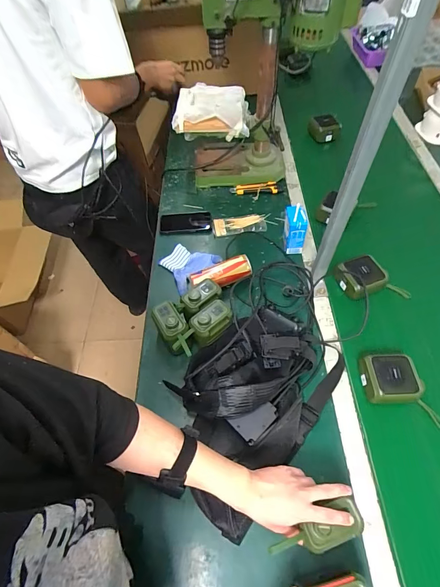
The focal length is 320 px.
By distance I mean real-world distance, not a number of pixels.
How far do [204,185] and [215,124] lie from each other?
0.185m

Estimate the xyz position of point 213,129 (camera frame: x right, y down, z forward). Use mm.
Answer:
(-17, -450, 871)

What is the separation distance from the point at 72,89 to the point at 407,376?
3.012 ft

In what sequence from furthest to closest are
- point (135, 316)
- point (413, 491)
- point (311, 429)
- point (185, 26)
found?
point (135, 316)
point (185, 26)
point (413, 491)
point (311, 429)

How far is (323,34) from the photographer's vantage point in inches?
27.78

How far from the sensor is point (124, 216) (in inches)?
36.57

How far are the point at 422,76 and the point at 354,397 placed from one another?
1.255 metres

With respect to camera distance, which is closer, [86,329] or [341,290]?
[341,290]

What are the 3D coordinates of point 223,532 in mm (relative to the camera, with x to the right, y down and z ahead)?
(6, 389, 516)

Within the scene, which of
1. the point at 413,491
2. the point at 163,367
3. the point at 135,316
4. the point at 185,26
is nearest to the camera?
the point at 163,367

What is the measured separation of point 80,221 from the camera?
2.990 ft

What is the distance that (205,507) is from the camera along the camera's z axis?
0.526 m

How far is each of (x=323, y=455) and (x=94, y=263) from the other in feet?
4.174

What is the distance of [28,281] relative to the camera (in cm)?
182.1

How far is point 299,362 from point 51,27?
83.0 centimetres

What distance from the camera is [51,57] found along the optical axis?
65.3 centimetres

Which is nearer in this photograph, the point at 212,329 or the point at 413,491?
the point at 212,329

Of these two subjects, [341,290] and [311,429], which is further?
[341,290]

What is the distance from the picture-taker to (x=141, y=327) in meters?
1.665

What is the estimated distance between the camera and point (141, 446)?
15.67 inches

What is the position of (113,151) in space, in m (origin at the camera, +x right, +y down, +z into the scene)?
(-0.285, -0.380, 0.851)

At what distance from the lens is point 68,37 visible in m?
0.648

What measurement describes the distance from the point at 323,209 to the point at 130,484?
759mm
